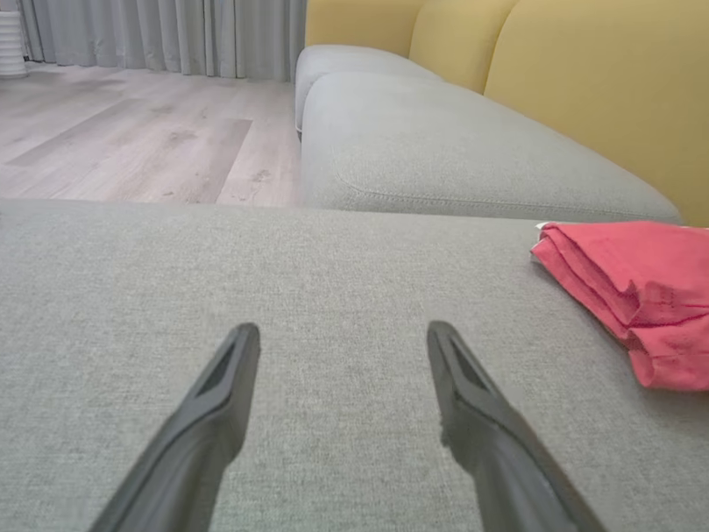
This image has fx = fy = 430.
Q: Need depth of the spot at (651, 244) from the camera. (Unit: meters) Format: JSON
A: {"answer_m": 0.26}
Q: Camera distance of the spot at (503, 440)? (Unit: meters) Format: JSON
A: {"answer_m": 0.07}
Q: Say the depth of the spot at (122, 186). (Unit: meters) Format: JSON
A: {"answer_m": 1.34}
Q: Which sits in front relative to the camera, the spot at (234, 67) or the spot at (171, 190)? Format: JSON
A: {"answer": "spot at (171, 190)"}
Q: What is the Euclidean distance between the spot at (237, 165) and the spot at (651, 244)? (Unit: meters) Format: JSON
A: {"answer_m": 1.53}
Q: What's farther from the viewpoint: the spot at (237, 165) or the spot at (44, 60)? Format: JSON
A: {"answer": "spot at (44, 60)"}
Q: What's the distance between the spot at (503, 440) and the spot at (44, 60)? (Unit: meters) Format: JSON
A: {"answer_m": 4.16}
